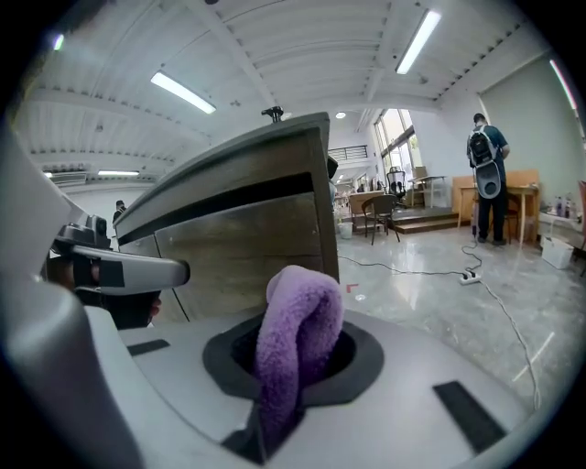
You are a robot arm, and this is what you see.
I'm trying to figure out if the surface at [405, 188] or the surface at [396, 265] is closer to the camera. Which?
The surface at [396, 265] is closer to the camera.

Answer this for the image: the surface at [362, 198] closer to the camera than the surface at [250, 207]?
No

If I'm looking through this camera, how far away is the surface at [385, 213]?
172.3 cm.

